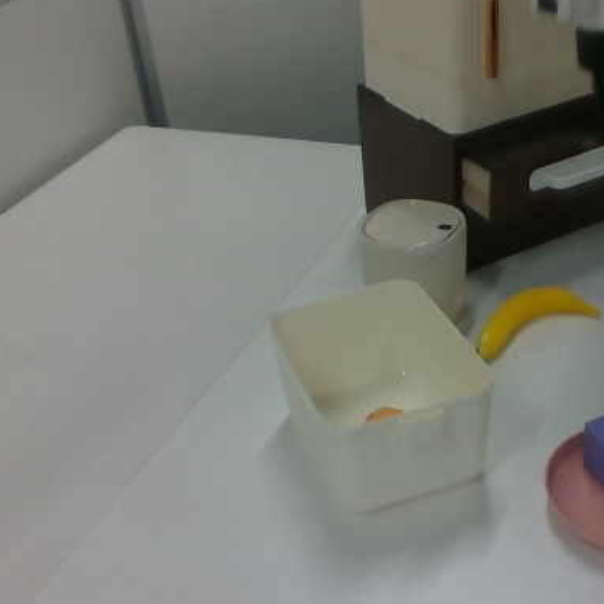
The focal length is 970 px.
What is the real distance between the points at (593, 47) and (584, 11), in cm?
4.3
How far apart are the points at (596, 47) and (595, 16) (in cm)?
3.8
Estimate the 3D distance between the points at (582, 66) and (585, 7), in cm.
7.7
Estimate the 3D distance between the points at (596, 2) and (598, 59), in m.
0.069
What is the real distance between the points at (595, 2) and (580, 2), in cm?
1.8
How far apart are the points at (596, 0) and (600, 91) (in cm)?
11.8
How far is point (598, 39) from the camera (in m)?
1.059
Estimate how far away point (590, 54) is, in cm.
107.8
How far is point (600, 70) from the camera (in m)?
1.085
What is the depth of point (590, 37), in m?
1.064
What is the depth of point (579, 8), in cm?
104.4
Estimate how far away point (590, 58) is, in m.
1.081
